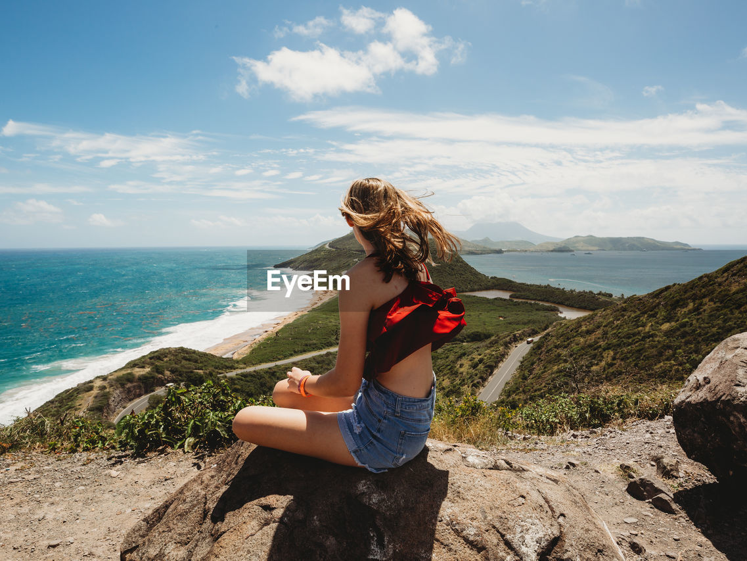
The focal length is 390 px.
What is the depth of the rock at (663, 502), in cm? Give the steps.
Opposite edges: (653, 496), (679, 512)
True span ~ 28.8 cm
Span in the image = sqrt((679 - 653)**2 + (512 - 496)**2) = 31 px
Distance = focal length * true span / span in the image = 390 * 28.8 / 31 = 362.3 cm
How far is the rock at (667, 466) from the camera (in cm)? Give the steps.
Opposite edges: (652, 460), (678, 460)
True span ~ 28.3 cm
Span in the image = 678 - 652 = 26 px
Distance = focal length * true span / span in the image = 390 * 28.3 / 26 = 424.5 cm
